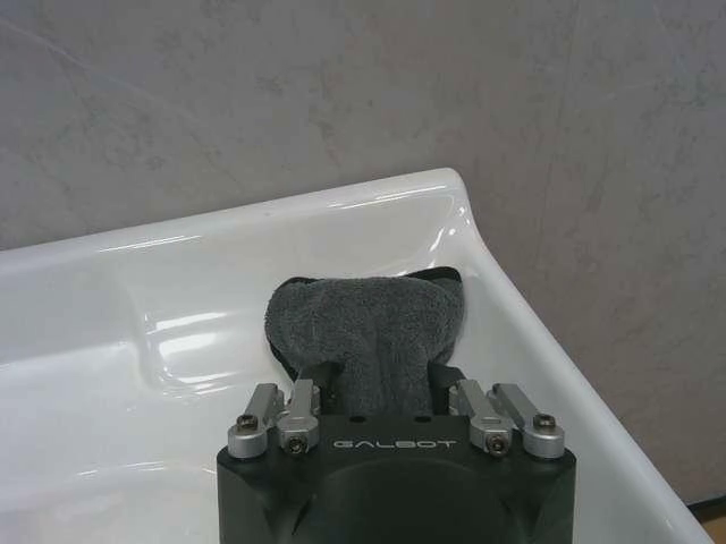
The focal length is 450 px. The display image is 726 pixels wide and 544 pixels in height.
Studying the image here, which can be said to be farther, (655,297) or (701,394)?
(701,394)

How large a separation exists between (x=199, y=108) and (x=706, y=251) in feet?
1.336

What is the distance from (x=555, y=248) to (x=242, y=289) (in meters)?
0.235

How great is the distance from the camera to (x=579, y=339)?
40.8 centimetres

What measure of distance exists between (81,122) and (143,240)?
0.067 metres

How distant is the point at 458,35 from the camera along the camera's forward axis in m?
0.229

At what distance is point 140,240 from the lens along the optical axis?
0.822 feet

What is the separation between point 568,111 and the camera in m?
0.273

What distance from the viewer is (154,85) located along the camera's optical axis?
0.219m

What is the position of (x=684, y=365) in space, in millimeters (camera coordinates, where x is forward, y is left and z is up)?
(457, -342, -95)

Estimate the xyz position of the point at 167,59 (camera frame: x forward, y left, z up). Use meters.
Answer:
(0.212, 0.091, 0.104)

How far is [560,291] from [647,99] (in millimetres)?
155

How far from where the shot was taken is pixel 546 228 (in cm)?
32.6

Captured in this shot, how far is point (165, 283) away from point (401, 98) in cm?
17.3

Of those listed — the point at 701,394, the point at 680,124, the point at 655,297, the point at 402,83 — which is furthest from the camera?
the point at 701,394

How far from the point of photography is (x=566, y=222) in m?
0.327

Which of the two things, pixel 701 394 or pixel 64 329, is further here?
pixel 701 394

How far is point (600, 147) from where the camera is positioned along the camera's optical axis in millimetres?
296

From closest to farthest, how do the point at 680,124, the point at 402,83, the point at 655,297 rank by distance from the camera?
the point at 402,83 < the point at 680,124 < the point at 655,297

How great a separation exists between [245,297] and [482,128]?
177 millimetres

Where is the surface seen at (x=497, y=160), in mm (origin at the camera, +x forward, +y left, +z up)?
(283, -90, 73)

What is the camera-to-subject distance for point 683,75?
0.916 feet

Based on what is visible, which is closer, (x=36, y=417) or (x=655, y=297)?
(x=36, y=417)
